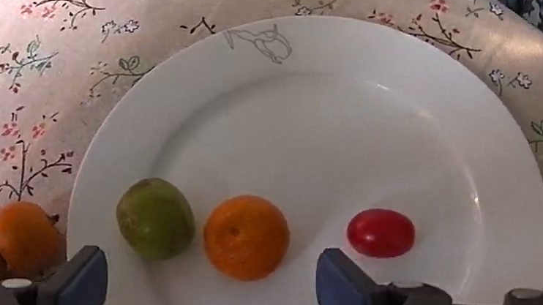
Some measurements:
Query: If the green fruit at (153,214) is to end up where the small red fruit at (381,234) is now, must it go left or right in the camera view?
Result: right
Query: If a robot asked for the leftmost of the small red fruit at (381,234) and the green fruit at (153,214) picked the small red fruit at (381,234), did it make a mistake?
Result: yes
